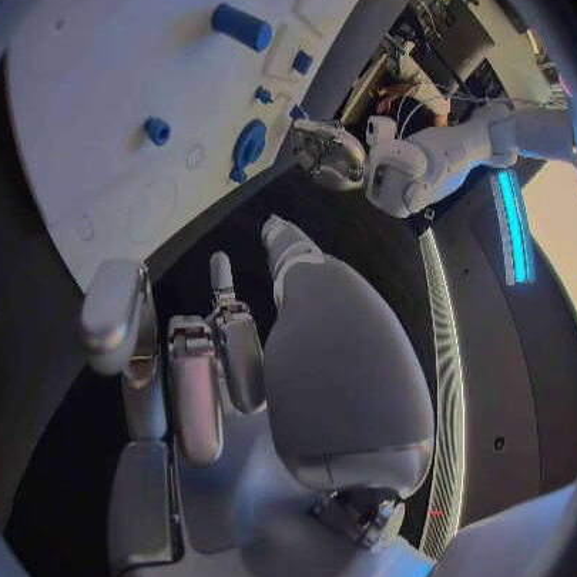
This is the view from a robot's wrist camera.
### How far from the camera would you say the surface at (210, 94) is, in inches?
4.9 in.

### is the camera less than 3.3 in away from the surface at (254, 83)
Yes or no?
No

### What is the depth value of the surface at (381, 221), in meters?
Looks like 1.932 m.

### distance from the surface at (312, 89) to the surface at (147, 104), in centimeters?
33.5 cm

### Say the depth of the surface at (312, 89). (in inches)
I'd estimate 11.6 in.

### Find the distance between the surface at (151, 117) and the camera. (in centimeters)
8.6 cm.

